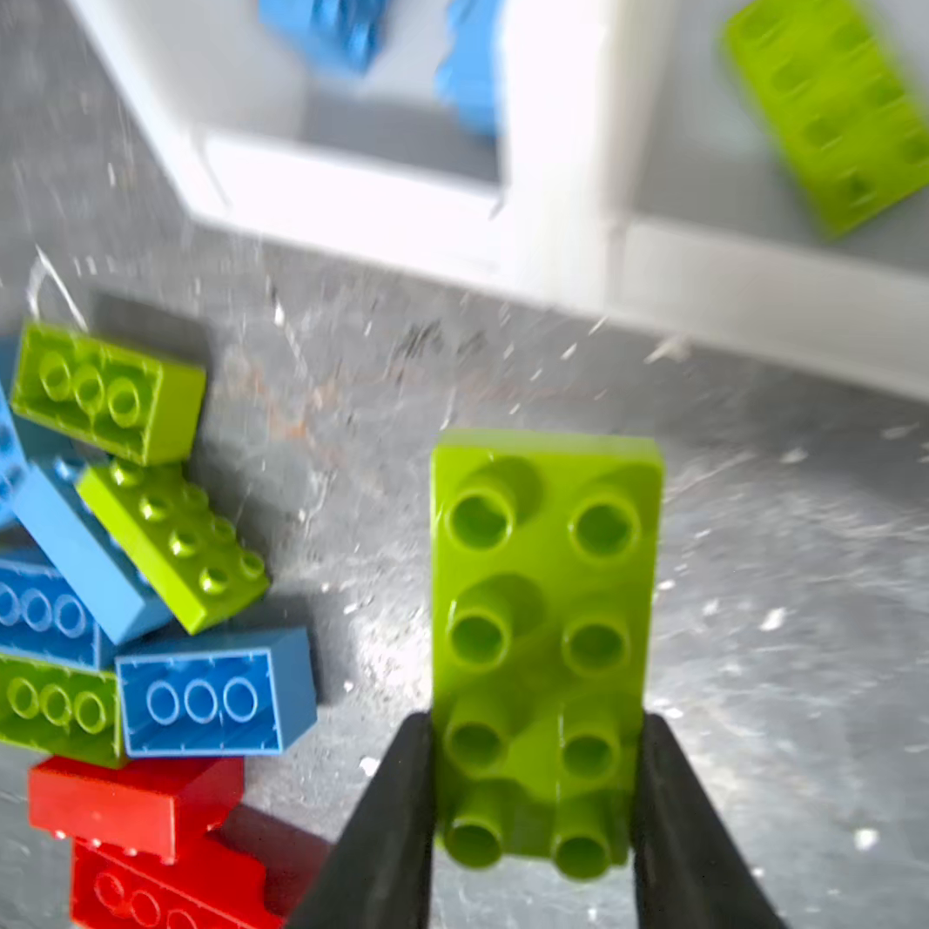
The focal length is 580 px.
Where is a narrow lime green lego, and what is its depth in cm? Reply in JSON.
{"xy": [858, 136], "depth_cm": 15.0}
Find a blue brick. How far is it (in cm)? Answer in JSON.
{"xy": [218, 695], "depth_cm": 19.7}
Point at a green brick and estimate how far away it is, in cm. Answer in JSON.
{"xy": [120, 397], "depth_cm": 20.6}
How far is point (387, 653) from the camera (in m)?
0.203
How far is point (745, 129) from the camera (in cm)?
17.0
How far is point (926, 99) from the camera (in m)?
0.155
